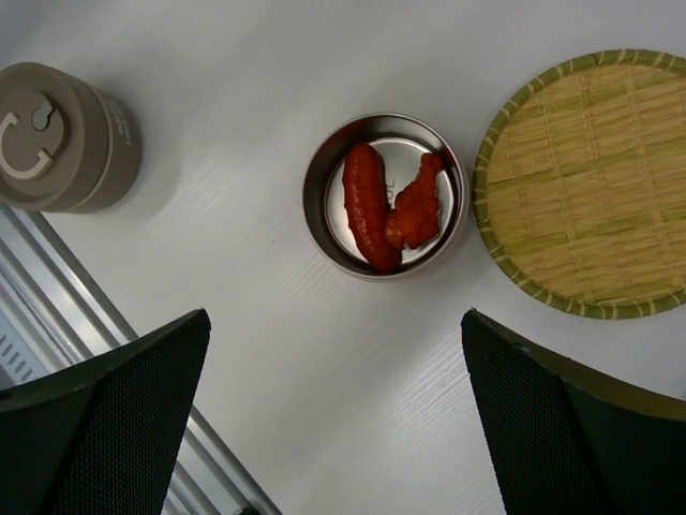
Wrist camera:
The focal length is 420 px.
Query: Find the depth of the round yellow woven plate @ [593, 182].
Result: 29.2 cm
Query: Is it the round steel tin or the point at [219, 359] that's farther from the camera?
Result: the point at [219, 359]
